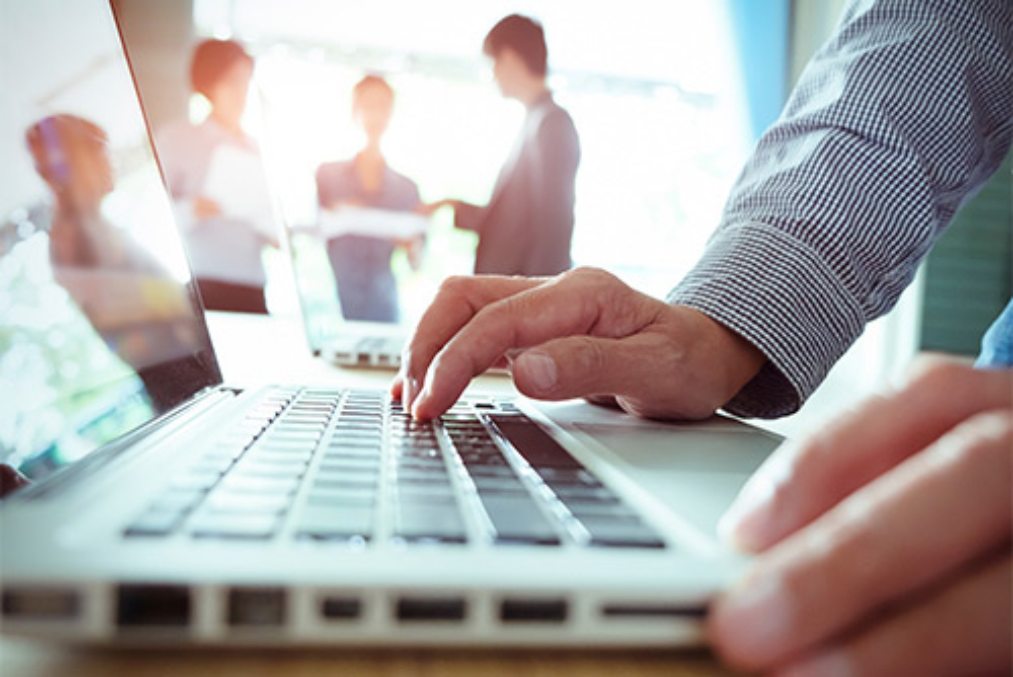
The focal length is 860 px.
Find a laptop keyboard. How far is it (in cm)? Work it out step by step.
Pixel: (387, 479)
Edge pixels: (177, 475), (663, 544)
Size in pixels = sqrt((663 - 177)^2 + (544 - 475)^2) = 491 px
True size: about 11.7 cm
Distance from the camera = focal length * true size / size in pixels = 860 * 11.7 / 491 = 20.5 cm
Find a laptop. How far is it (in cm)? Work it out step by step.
Pixel: (341, 266)
Edge pixels: (258, 84), (387, 369)
Size in pixels = sqrt((387 - 258)^2 + (369 - 84)^2) = 313 px
True size: about 25.1 cm
Distance from the camera = focal length * true size / size in pixels = 860 * 25.1 / 313 = 69.0 cm
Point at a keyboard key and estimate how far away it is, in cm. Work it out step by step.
Pixel: (620, 532)
Edge pixels: (580, 521), (663, 542)
Size in pixels = sqrt((663 - 580)^2 + (542 - 521)^2) = 86 px
True size: about 1.8 cm
Distance from the camera = focal length * true size / size in pixels = 860 * 1.8 / 86 = 18.0 cm
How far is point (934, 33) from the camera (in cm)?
36.6
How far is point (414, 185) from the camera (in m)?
0.761
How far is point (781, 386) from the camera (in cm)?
35.3
